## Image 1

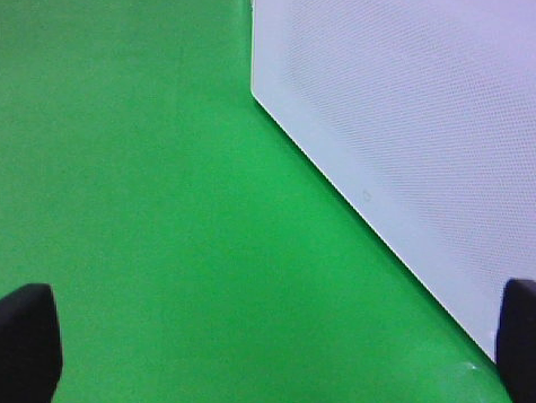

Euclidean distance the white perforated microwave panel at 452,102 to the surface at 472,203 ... 0.065 metres.
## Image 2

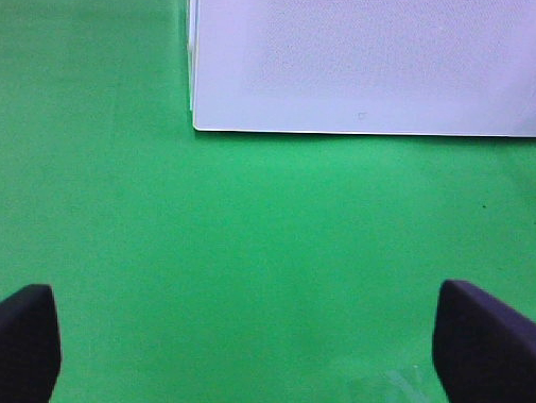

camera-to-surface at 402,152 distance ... 0.556 metres.
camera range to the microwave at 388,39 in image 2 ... 0.476 metres.
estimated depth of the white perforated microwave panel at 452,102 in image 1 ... 0.322 metres.
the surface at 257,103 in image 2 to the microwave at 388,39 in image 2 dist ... 0.134 metres.
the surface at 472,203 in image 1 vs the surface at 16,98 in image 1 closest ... The surface at 472,203 in image 1.
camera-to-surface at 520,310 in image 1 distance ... 0.111 metres.
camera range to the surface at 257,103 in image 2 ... 0.506 metres.
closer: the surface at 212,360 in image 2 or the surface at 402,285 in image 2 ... The surface at 212,360 in image 2.
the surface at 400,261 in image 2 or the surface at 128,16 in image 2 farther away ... The surface at 128,16 in image 2.
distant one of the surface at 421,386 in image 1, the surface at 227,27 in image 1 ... The surface at 227,27 in image 1.
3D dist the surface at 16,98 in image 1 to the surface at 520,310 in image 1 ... 0.546 metres.
